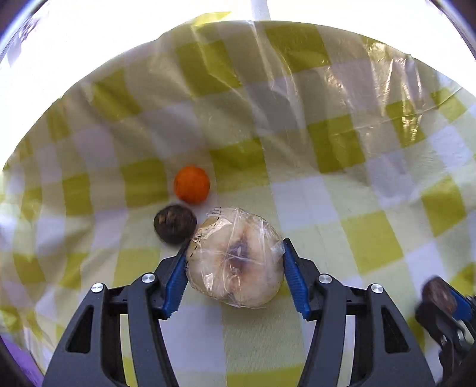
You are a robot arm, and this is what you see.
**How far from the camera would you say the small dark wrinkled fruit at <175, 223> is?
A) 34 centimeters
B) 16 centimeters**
B

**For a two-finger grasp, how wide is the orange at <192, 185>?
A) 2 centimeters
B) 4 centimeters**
B

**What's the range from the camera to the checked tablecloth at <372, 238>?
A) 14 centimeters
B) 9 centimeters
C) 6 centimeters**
A

